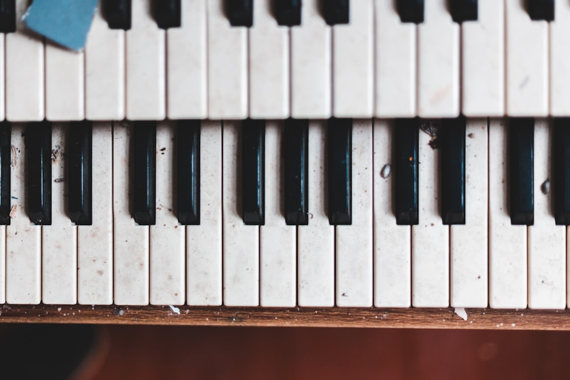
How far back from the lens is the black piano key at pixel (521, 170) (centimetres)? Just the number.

45.3

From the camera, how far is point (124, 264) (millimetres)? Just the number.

476

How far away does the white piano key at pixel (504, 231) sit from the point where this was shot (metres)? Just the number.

0.460

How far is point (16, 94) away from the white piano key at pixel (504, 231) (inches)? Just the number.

12.4

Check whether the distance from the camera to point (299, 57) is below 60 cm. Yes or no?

yes

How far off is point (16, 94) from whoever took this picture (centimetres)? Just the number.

45.6

